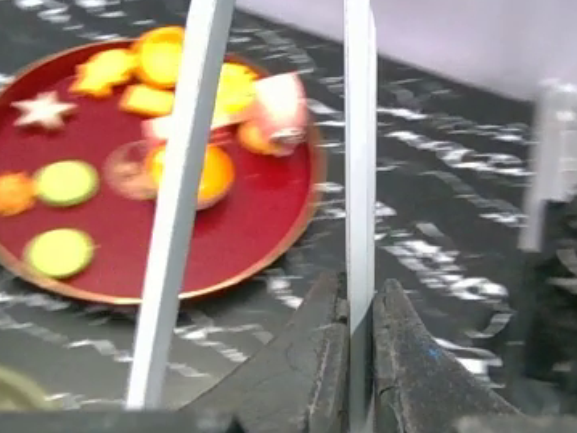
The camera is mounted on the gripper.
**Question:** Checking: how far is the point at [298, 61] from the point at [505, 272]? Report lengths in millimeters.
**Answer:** 322 millimeters.

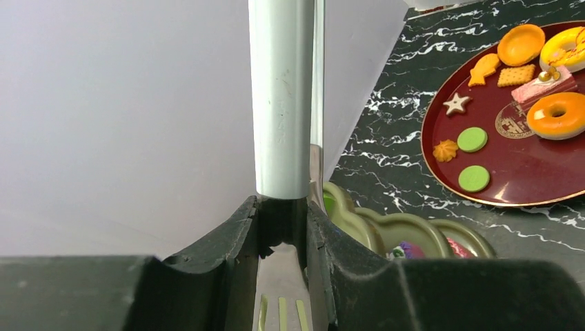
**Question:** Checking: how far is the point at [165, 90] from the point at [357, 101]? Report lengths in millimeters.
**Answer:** 455 millimeters.

